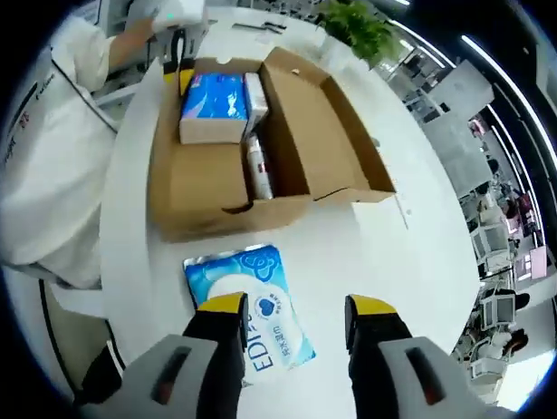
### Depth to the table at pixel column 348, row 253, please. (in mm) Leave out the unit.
287

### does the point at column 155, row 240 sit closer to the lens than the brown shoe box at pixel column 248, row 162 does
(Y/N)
Y

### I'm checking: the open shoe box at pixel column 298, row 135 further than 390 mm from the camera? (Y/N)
N

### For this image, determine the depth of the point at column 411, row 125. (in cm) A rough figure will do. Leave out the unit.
71

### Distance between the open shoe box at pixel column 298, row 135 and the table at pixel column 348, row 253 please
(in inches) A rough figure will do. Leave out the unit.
8

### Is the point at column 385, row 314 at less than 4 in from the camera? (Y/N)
Y

